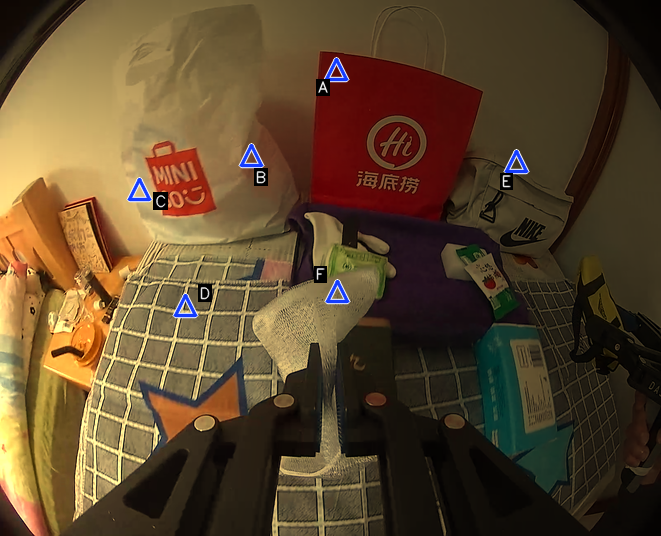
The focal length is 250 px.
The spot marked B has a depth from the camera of 24.9cm.
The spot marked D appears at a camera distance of 29.0cm.
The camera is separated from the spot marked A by 22.1cm.
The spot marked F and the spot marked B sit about 20.8cm from each other.
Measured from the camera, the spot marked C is 26.3cm away.
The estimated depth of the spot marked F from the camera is 13.7cm.
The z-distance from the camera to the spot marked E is 40.9cm.
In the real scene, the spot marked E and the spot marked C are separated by 73.0cm, point to point.
